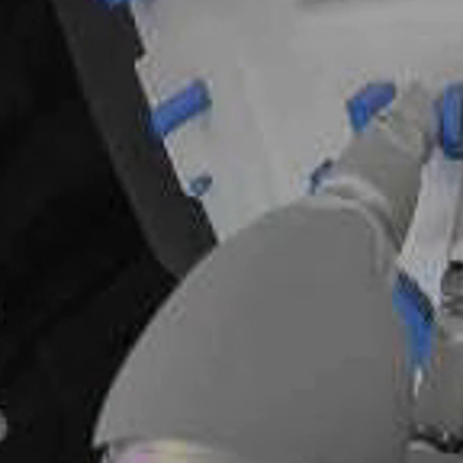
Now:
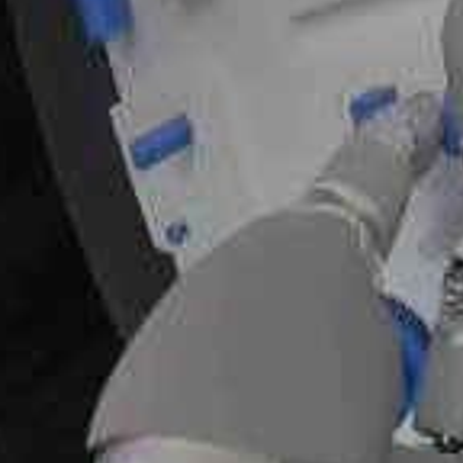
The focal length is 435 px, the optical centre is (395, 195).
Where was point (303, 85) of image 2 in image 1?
[310, 64]
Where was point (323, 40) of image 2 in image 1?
[327, 24]
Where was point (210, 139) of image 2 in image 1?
[227, 106]
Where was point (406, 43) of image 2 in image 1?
[409, 40]
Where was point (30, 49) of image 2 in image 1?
out of view
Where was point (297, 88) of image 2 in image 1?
[305, 67]
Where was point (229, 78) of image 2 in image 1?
[242, 49]
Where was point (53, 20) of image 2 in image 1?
out of view
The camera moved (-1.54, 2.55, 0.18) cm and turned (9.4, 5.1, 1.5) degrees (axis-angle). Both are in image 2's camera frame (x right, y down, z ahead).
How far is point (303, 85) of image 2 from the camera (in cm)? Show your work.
Match in image 1: (310, 64)
Lens distortion: too large to triangulate
Depth ≈ 19.3 cm
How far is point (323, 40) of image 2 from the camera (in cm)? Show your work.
Match in image 1: (327, 24)
Lens distortion: too large to triangulate
Depth ≈ 18.0 cm
